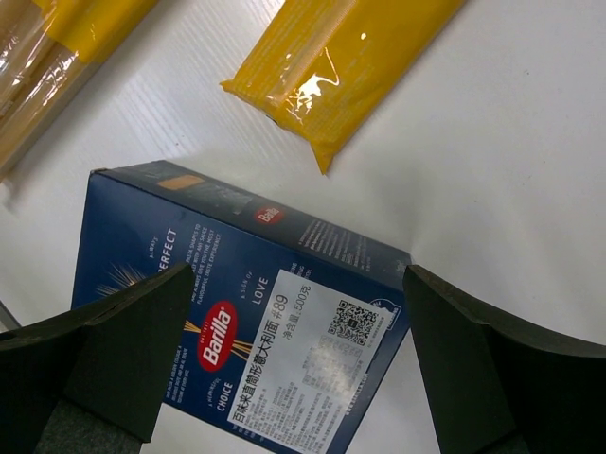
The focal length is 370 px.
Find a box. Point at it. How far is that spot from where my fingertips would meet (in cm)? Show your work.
Where the fingertips would meet: at (296, 272), depth: about 14.9 cm
Box: at (256, 322), depth: about 20.9 cm
Forward = object depth - fingertip depth = 20.9 - 14.9 = 6.0 cm
Right of the fingertips: about -2.5 cm
Down from the fingertips: about 3.6 cm
Straight-line distance = sqrt(forward^2 + right^2 + down^2) = sqrt(6.0^2 + (-2.5)^2 + 3.6^2) = 7.4 cm
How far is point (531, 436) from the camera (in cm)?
6.7
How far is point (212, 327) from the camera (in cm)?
21.6
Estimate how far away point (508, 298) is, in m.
0.263
